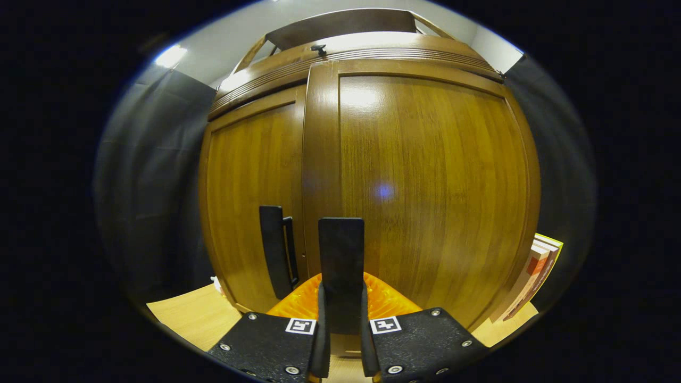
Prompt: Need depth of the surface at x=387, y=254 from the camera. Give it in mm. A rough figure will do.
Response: About 173 millimetres.

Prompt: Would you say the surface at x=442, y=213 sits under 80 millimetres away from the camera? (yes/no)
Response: No.

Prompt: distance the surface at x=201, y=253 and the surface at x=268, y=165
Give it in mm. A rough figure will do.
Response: About 686 millimetres.

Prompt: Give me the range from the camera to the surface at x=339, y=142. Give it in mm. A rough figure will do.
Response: About 167 millimetres.

